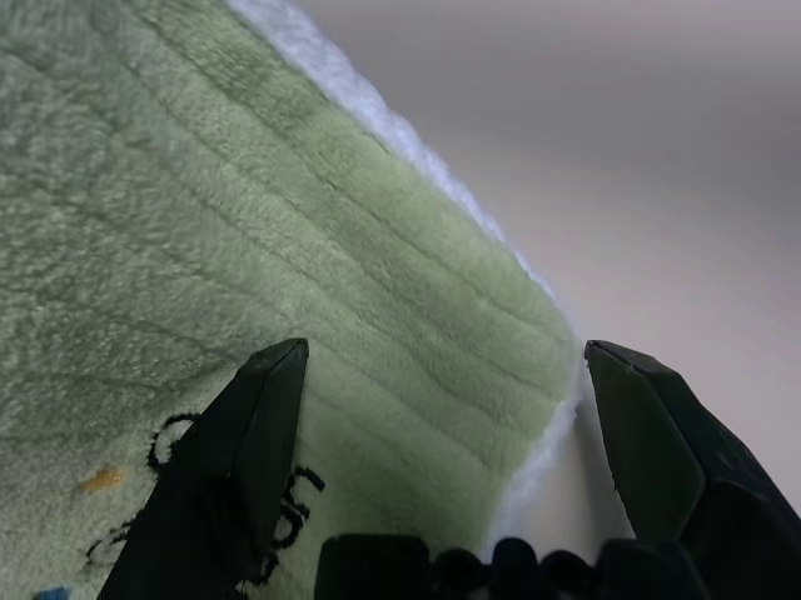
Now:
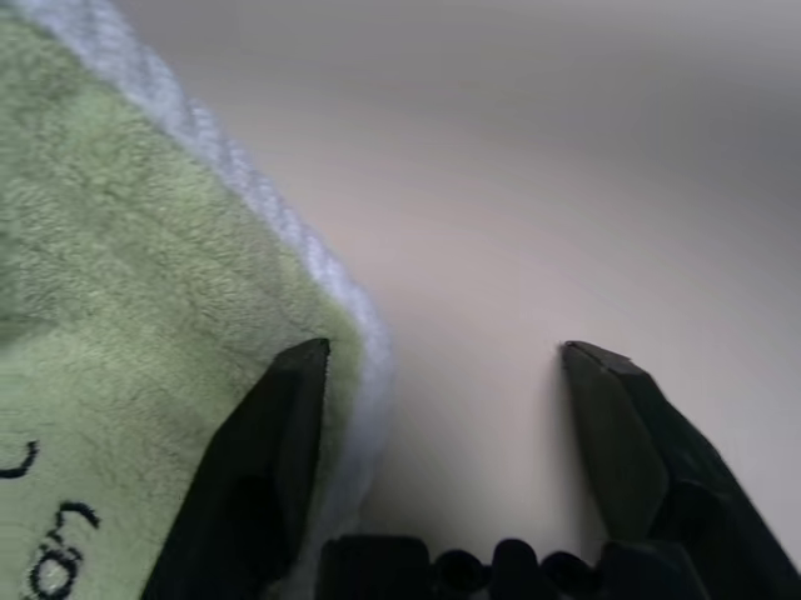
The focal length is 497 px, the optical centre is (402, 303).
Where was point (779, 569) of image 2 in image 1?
on the gripper
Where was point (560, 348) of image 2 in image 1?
moved
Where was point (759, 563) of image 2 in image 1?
on the gripper
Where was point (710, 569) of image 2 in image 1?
on the gripper
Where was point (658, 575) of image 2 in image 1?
on the gripper
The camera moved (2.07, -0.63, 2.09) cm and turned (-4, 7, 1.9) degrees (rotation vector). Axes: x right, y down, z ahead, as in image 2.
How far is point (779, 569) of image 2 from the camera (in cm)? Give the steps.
In image 1: it moves with the camera, so can't triangulate
Depth by eye ≈ 8.0 cm
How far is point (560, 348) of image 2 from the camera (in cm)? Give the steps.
In image 1: it moved, so can't triangulate
Depth by eye ≈ 13.3 cm
